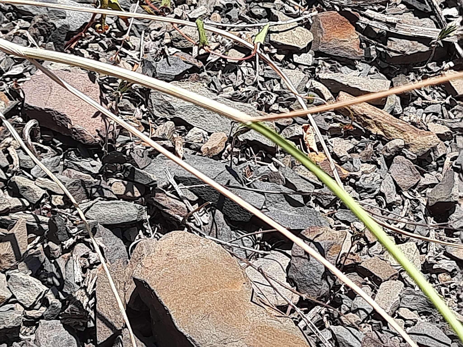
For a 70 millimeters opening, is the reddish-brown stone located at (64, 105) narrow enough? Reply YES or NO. YES
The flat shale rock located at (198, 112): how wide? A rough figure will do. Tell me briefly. The flat shale rock located at (198, 112): about 23 millimeters.
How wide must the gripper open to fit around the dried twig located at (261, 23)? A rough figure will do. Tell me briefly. About 2 millimeters across.
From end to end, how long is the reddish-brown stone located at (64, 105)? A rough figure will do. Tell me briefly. Probably 49 millimeters.
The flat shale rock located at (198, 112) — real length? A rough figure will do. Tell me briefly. About 72 millimeters, I think.
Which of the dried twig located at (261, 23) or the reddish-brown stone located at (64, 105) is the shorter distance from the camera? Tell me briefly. Closer: the reddish-brown stone
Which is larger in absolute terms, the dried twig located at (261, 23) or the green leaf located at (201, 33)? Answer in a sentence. That would be the dried twig.
